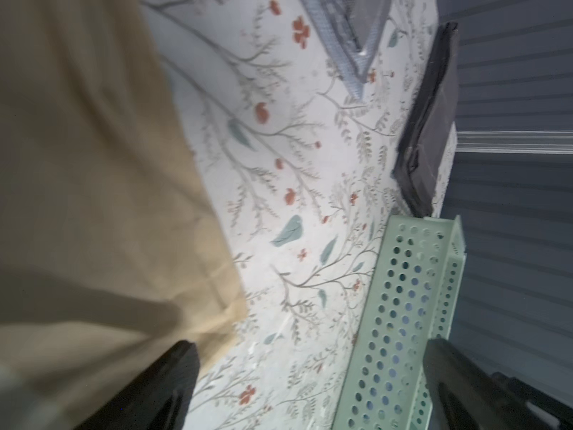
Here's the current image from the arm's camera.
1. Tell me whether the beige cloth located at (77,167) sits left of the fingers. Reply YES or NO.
YES
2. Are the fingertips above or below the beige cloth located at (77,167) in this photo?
below
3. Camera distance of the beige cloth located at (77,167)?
8.4 cm
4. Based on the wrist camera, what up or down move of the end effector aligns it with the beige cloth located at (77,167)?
up: 6.4 cm
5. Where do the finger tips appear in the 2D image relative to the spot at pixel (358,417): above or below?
above
